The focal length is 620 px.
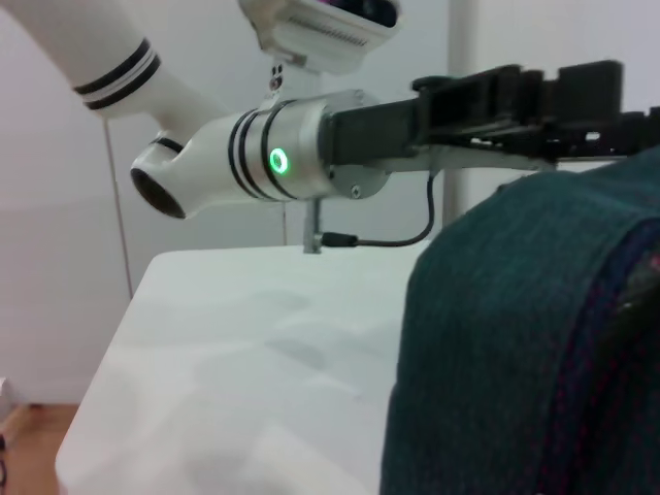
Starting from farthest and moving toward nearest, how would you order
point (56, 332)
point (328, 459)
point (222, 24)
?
point (56, 332), point (222, 24), point (328, 459)

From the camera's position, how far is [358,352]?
0.467m

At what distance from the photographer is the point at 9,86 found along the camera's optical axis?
1101mm

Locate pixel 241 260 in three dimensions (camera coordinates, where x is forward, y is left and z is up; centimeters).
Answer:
(65.6, 10.0, -1.1)

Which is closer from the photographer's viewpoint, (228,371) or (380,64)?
(228,371)

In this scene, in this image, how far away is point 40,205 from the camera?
3.904ft

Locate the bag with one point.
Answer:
(516, 339)

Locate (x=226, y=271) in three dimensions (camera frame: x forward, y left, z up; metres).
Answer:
(0.627, 0.111, -0.022)

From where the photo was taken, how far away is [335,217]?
1.179m

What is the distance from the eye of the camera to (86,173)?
3.843ft

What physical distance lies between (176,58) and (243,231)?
0.333m

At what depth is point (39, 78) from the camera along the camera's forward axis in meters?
1.101

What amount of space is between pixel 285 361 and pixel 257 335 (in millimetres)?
47

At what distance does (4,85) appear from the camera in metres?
1.099

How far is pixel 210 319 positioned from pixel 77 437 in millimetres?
157

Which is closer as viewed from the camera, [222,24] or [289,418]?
[289,418]

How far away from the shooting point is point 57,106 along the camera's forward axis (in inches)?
44.19

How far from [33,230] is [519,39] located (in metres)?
0.934
